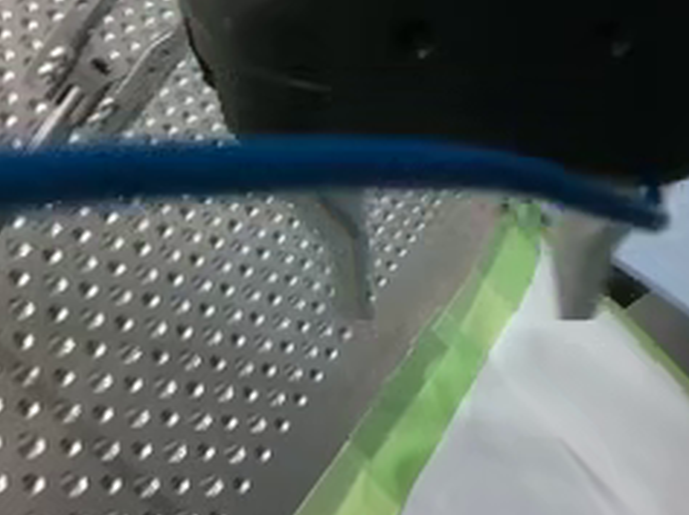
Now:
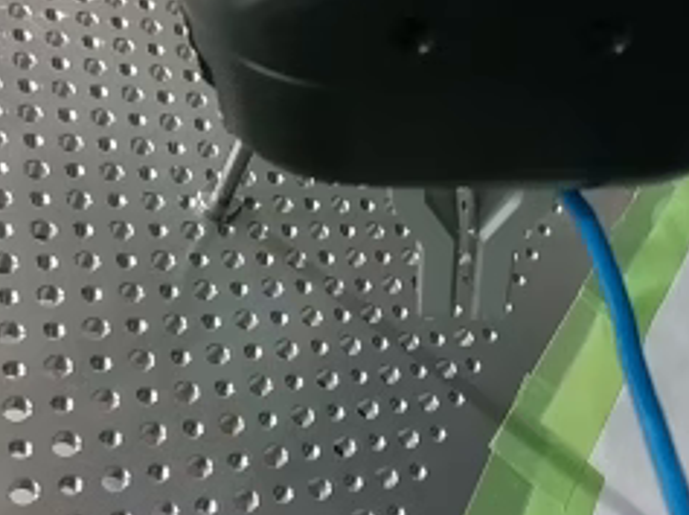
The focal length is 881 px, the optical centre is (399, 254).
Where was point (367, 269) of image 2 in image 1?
[111, 396]
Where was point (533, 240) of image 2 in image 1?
[300, 383]
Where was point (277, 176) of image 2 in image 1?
[22, 274]
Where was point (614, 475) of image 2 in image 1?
out of view
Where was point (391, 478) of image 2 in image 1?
out of view
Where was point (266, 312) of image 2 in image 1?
out of view
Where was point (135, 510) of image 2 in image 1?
out of view
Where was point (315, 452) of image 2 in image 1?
out of view
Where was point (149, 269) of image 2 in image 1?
out of view
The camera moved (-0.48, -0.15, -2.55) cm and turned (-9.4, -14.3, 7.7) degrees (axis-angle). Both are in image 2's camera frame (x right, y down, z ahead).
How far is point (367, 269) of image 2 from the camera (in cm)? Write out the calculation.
In image 1: (111, 396)
Lens distortion: small
Without the rotation = (111, 396) rotated by (9.4, 14.3, -7.7) degrees = (353, 268)
Disparity in x = 353 - 367 = -14 px
Pixels from centre = 353 - 399 = -46 px
Depth = (focal length * move right - pixels from centre * move ahead) / disparity = (881 * (-0.48) - (-46) * (-2.55)) / (-14) = (-422.88 - 117.3) / (-14) = -540.18 / (-14) = 38.6 cm
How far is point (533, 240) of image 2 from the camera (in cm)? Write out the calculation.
In image 1: (300, 383)
Lens distortion: small
Without the rotation = (300, 383) rotated by (9.4, 14.3, -7.7) degrees = (529, 235)
Disparity in y = 235 - 240 = -5 px, too small to triangulate
Depth ~ 44.8 cm
